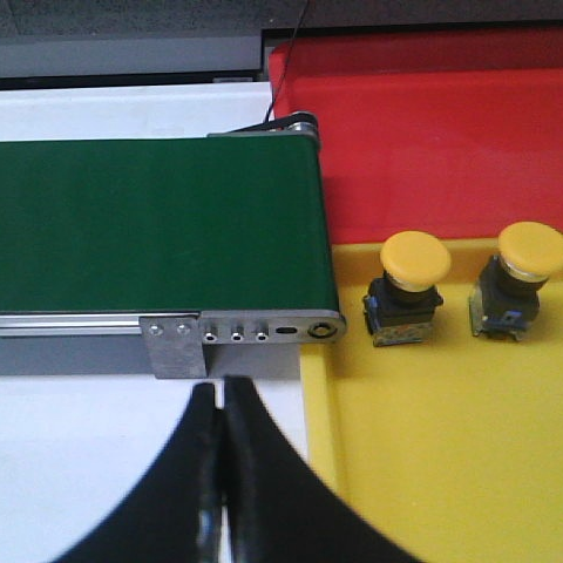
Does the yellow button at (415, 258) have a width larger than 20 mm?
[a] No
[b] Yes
b
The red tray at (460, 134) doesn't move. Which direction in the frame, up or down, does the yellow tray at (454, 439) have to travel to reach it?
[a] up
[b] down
a
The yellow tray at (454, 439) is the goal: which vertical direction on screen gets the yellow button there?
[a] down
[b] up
a
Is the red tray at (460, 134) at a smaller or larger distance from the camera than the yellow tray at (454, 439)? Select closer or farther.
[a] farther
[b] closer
a
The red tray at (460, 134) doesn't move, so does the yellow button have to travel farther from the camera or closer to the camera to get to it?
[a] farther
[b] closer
a
